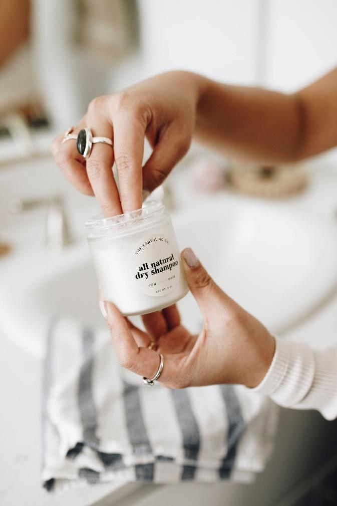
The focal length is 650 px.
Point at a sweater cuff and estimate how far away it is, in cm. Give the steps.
Location: (288, 373)
Opposite edges: (277, 403), (301, 343)
Apparent size = √((301 - 277)² + (403 - 343)²) = 65 px
Actual size ≈ 5.5 cm
Distance from the camera = focal length × actual size / apparent size = 650 × 5.5 / 65 = 55.0 cm
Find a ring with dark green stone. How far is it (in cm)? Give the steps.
Location: (89, 142)
Opposite edges: (76, 144), (110, 139)
Apparent size = √((110 - 76)² + (144 - 139)²) = 34 px
Actual size ≈ 2.8 cm
Distance from the camera = focal length × actual size / apparent size = 650 × 2.8 / 34 = 53.5 cm
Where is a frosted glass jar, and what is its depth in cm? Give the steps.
Location: (137, 260)
Opposite edges: (121, 215), (156, 310)
Apparent size = √((156 - 121)² + (310 - 215)²) = 101 px
Actual size ≈ 7.9 cm
Distance from the camera = focal length × actual size / apparent size = 650 × 7.9 / 101 = 50.8 cm
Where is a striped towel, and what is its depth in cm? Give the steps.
Location: (141, 420)
Opposite edges: (44, 396), (270, 451)
Apparent size = √((270 - 44)² + (451 - 396)²) = 233 px
Actual size ≈ 21.7 cm
Distance from the camera = focal length × actual size / apparent size = 650 × 21.7 / 233 = 60.5 cm
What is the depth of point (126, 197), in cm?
50.8
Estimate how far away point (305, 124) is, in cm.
72.7
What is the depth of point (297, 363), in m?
0.552
